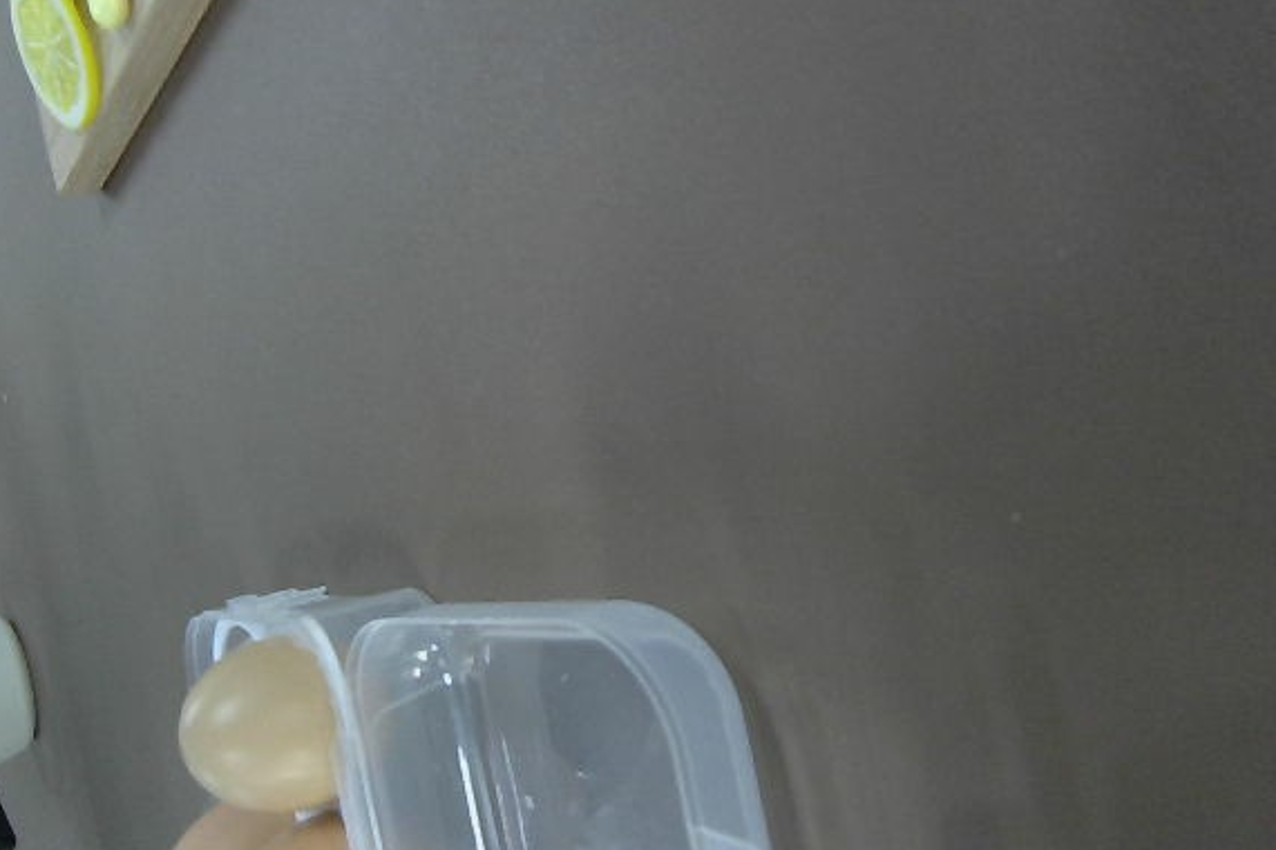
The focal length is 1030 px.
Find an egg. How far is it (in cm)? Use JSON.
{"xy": [255, 723], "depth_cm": 24.2}
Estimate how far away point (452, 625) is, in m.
0.232
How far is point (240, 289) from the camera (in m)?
0.340
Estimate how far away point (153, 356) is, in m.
0.419
